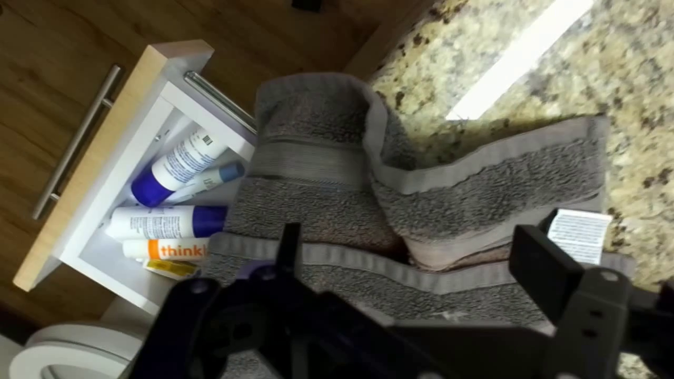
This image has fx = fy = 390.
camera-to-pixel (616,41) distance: 26 centimetres
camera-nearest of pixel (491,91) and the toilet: pixel (491,91)
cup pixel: not in view
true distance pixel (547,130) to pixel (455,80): 7 centimetres
